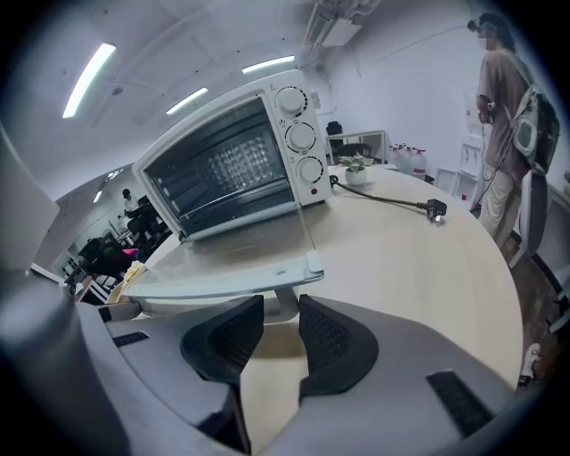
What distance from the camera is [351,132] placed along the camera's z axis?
3.124 meters

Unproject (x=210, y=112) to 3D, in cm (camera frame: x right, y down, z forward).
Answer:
(-12.5, -20.4, 17.3)

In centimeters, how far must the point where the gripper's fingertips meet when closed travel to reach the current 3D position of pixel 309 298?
2.9

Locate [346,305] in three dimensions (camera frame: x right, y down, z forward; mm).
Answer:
(44, 53, 81)

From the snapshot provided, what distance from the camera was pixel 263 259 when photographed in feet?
0.739

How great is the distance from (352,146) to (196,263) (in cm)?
211.8

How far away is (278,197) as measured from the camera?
32.6cm

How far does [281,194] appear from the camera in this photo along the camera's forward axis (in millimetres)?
331

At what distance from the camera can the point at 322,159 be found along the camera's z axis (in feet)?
0.751

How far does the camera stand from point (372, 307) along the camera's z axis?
115 millimetres

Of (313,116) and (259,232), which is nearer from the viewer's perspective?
(313,116)

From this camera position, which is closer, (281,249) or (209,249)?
(281,249)

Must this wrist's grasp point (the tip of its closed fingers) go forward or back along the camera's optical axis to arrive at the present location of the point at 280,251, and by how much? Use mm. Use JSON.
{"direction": "forward", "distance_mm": 121}

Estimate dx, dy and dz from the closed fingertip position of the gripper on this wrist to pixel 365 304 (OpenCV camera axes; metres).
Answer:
(0.096, 0.027, 0.015)

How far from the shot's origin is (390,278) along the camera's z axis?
0.130 metres

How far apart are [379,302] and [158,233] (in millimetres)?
3447

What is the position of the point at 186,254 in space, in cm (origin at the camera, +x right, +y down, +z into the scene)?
(-27.2, 6.9, 33.2)

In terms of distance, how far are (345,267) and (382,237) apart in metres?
0.082

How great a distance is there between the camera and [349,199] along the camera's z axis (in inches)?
11.44

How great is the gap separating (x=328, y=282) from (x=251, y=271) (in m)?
0.120

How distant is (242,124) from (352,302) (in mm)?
387

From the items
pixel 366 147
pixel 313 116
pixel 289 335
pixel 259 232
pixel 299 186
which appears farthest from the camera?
pixel 366 147

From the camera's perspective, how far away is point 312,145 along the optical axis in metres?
0.213

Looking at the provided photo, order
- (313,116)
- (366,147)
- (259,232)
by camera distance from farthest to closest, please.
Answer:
(366,147) > (259,232) > (313,116)

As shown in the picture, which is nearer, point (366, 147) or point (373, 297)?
point (373, 297)

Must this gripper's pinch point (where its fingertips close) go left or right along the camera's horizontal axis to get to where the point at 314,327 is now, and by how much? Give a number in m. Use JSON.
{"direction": "right", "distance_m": 0.029}

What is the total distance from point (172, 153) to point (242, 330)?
36.7cm
